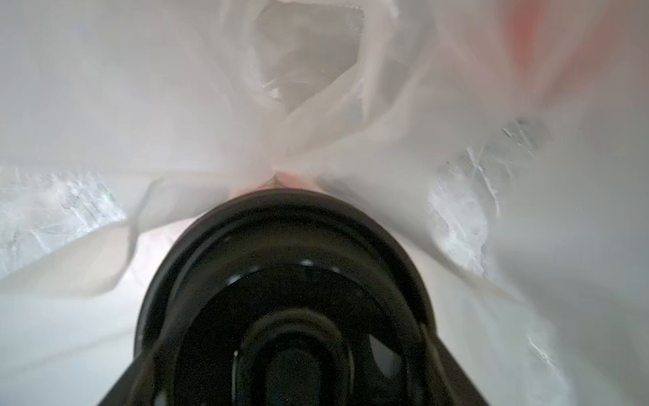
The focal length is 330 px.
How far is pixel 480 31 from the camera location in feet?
0.890

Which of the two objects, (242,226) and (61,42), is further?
(61,42)

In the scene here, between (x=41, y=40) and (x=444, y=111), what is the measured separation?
31.3 centimetres

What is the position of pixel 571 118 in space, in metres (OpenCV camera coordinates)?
(0.196, -0.066, 0.298)

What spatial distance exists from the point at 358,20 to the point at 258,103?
0.097 metres

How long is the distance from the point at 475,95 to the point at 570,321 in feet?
0.650

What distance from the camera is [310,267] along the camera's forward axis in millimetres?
83

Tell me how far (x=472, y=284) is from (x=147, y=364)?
0.281 meters

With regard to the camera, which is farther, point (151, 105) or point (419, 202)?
point (419, 202)

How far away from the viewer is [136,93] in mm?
229

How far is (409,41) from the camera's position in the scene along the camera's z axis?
0.262 metres

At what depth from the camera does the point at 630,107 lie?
0.305 metres

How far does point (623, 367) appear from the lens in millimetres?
345

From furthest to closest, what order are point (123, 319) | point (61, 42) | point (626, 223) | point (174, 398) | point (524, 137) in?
point (626, 223) > point (524, 137) > point (123, 319) > point (61, 42) > point (174, 398)

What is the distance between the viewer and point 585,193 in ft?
1.021

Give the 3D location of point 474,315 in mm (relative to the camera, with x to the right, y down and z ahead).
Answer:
(122, 85, 311)

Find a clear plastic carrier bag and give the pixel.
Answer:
[89, 66]

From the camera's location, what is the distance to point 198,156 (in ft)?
0.807
